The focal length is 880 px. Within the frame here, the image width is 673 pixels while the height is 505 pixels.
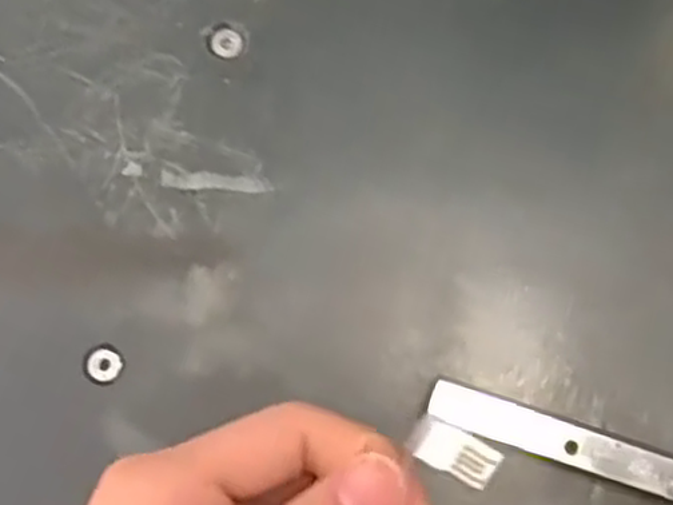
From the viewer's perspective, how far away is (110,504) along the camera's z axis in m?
0.209

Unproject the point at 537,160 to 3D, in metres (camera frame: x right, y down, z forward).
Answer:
(0.076, -0.035, 0.331)

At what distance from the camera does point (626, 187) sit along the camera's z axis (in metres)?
0.326

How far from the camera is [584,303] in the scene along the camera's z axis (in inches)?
12.62

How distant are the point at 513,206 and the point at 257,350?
0.357 ft

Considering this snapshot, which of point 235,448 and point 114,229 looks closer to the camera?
point 235,448

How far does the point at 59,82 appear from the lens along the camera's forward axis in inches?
13.23

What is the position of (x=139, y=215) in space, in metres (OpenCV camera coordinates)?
(-0.073, -0.014, 0.330)

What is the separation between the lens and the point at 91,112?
1.103 feet

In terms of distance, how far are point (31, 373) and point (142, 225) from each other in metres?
0.066

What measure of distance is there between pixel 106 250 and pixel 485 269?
140 millimetres

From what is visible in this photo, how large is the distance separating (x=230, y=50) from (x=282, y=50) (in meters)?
0.021

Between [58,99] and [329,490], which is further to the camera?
[58,99]

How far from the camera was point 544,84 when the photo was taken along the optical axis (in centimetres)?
33.7

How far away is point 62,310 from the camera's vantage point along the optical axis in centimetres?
32.3

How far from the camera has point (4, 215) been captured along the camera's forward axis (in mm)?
330

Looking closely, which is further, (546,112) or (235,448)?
(546,112)

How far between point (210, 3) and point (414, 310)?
0.145 metres

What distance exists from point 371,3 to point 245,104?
65 millimetres

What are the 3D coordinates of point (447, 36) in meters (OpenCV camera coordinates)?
(0.043, -0.084, 0.341)

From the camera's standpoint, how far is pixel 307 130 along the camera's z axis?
334 mm
